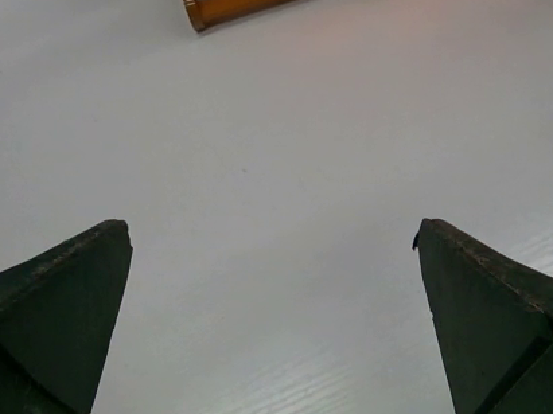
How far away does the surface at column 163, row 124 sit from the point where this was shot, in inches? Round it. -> 18 inches
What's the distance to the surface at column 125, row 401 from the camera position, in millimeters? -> 368 millimeters
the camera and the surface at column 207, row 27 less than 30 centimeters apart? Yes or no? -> no
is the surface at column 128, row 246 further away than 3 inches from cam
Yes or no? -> yes
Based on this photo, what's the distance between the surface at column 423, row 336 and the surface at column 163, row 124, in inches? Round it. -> 11 inches
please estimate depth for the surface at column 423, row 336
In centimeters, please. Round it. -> 35 centimeters
